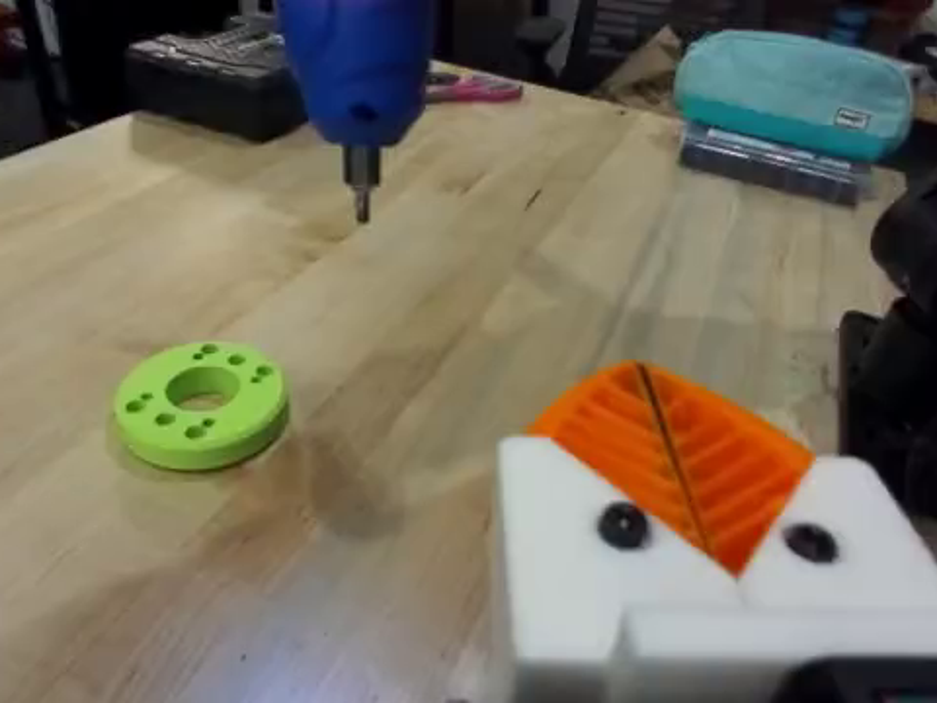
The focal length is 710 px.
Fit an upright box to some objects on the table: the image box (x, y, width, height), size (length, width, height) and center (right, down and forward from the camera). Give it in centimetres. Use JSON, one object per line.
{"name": "green ring", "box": [113, 342, 176, 129], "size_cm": [8.4, 8.4, 2.1], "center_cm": [-14.3, 3.3, 38.4]}

